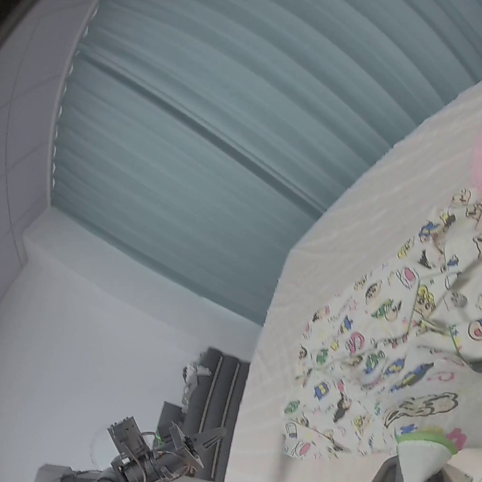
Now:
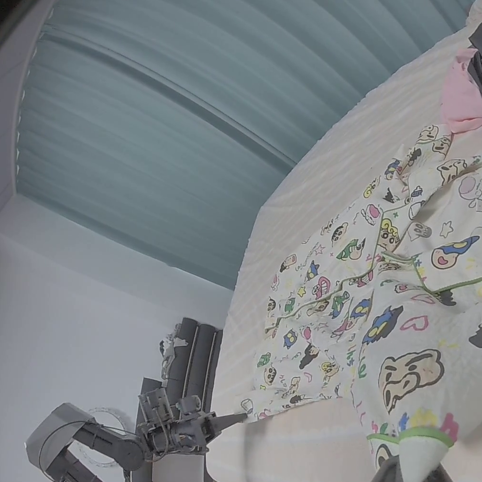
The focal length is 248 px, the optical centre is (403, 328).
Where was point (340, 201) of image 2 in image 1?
[373, 256]
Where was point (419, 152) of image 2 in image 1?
[453, 218]
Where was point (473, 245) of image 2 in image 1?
out of view
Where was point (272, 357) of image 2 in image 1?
[301, 405]
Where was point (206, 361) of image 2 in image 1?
[228, 392]
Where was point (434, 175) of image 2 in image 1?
[470, 246]
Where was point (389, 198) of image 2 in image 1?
[424, 262]
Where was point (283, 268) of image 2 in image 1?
[315, 318]
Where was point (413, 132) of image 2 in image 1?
[445, 192]
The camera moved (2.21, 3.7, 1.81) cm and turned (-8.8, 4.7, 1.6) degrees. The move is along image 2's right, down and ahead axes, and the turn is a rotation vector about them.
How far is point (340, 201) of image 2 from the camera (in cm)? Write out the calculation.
Match in image 1: (373, 256)
Lens distortion: too large to triangulate
Estimated depth ~ 54.5 cm
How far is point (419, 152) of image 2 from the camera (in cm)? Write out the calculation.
Match in image 1: (453, 218)
Lens distortion: too large to triangulate
Estimated depth ~ 34.5 cm
